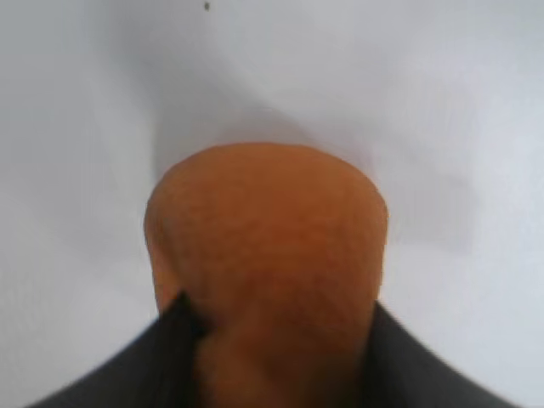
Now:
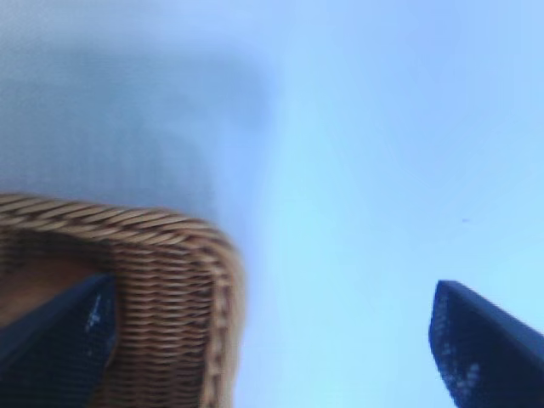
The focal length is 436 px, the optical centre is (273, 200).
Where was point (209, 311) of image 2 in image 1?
out of view
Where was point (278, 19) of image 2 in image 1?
out of view
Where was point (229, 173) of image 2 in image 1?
out of view
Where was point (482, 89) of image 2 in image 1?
out of view
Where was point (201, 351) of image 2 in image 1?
out of view
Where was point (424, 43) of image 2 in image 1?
out of view
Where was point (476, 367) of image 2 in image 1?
on the gripper
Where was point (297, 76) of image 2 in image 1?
out of view
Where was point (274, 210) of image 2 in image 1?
out of view
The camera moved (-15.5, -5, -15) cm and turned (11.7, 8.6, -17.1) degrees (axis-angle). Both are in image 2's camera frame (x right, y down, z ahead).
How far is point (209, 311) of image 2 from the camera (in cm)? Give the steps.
Same point in image 1: out of view, so can't triangulate
Depth by eye ≈ 28.4 cm
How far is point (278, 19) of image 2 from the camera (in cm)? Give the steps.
Same point in image 1: out of view, so can't triangulate
Depth by eye ≈ 28.1 cm
